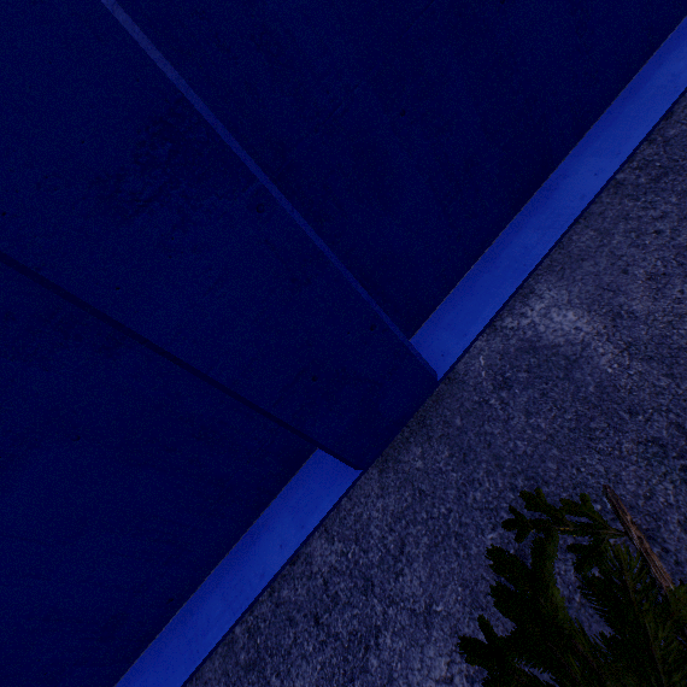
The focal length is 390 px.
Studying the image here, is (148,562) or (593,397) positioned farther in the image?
(148,562)

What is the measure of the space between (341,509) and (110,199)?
2.56 metres

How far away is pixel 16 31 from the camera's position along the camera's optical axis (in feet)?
3.88

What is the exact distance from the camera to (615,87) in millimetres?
3522

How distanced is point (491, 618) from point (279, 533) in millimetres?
1674

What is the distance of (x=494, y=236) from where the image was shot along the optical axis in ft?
11.4

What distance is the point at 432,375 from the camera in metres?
3.01

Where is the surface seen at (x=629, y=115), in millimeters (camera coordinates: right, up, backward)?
(2498, 2001, -3404)

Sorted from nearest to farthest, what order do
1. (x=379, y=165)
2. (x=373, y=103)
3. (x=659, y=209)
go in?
(x=373, y=103) < (x=379, y=165) < (x=659, y=209)

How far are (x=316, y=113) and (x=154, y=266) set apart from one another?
1352 mm

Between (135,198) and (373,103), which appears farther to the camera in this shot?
(373,103)

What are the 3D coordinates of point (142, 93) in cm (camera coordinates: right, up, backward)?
(-76, 94, -141)

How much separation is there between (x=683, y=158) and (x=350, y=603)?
13.2 ft

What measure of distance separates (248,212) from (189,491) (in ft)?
7.05

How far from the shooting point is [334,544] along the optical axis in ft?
9.49

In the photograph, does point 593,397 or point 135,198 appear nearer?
point 135,198

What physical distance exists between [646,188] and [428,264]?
5.60ft

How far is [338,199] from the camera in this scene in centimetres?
254

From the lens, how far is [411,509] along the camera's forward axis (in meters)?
2.71

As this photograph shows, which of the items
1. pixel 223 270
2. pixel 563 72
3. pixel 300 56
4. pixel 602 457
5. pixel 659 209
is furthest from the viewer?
pixel 563 72

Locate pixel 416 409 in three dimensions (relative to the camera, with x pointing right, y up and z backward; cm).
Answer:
(57, -51, -308)

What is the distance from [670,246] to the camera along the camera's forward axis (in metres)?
2.66

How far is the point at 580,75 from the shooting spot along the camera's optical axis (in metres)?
3.24
